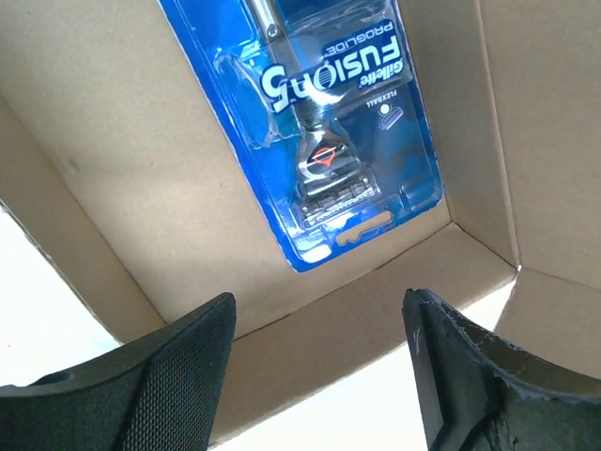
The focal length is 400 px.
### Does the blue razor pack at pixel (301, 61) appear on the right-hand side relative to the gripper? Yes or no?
no

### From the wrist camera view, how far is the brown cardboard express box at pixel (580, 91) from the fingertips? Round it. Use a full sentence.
Measured from the fingertips, the brown cardboard express box at pixel (580, 91) is 11 centimeters away.

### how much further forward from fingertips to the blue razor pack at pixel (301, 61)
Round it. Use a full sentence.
For the fingertips to be even with the blue razor pack at pixel (301, 61), the arm must advance 9 centimeters.

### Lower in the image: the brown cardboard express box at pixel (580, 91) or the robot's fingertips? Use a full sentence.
The robot's fingertips are lower in the image.

